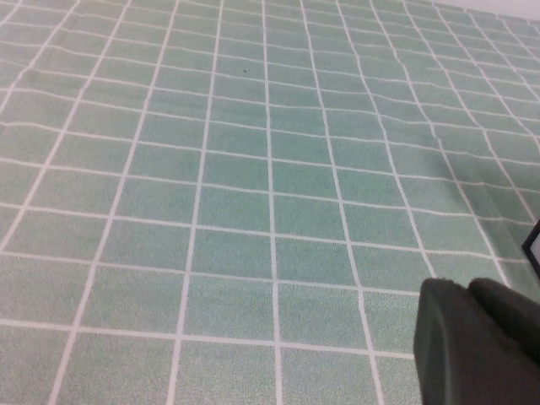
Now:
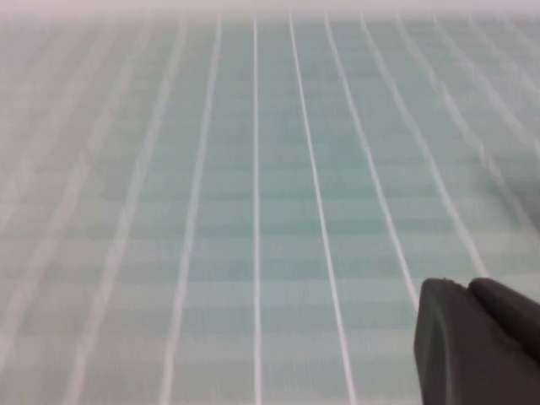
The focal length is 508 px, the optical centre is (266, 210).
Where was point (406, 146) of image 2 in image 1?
[361, 118]
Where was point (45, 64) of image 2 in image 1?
out of view
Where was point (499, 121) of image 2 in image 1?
[451, 107]
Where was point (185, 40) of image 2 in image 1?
out of view
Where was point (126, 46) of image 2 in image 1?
out of view
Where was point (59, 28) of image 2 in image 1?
out of view
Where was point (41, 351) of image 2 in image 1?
out of view
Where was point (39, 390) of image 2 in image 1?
out of view
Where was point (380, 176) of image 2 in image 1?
[333, 143]
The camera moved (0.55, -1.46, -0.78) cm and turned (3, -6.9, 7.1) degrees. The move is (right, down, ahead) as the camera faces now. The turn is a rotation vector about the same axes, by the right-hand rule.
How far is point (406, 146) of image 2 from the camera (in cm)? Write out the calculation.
Match in image 1: (361, 118)
Lens distortion: small
Without the rotation = (361, 118) rotated by (-3, 6.9, -7.1) degrees = (414, 128)
Disparity in y = 128 - 146 = -18 px
Pixels from centre = 128 - 210 = -82 px
Depth = (focal length * move down - pixels from centre * move ahead) / disparity = (508 * (-1.46) - (-82) * (-0.78)) / (-18) = (-741.68 - 63.96) / (-18) = -805.64 / (-18) = 44.8 cm
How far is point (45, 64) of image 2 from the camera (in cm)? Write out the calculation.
Match in image 1: out of view, so can't triangulate
Estimated depth: about 61.4 cm
